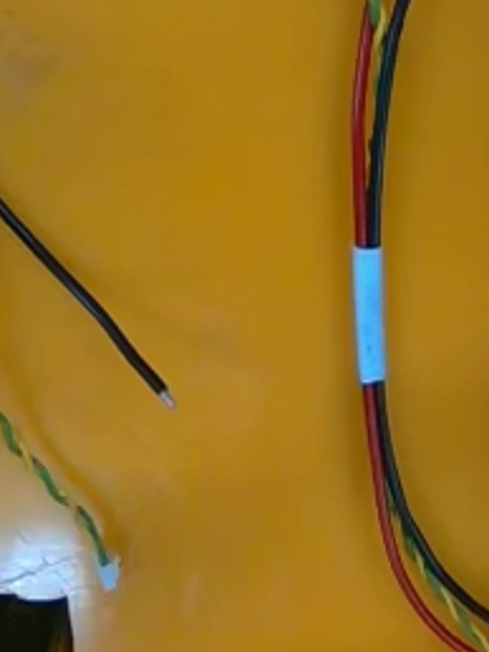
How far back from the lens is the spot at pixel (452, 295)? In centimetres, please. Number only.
15.8
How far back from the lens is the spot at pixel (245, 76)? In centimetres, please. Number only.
14.4
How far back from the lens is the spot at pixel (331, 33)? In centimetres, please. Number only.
14.0
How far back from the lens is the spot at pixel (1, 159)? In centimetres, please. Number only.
15.2
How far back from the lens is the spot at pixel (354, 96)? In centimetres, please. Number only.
14.3
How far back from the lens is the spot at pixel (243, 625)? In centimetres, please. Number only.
18.8
